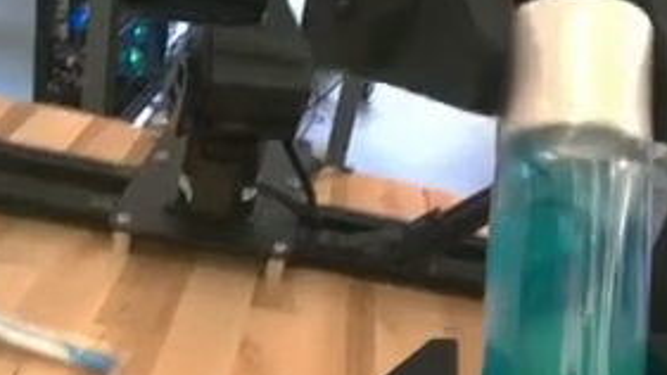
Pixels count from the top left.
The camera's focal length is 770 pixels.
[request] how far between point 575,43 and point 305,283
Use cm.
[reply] 48.7
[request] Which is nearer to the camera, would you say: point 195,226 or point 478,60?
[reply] point 478,60
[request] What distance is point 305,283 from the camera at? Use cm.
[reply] 57.8
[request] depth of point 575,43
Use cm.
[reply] 10.3
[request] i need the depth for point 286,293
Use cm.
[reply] 56.4
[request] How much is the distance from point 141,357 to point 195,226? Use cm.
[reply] 12.3
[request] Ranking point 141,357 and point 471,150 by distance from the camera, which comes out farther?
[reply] point 471,150
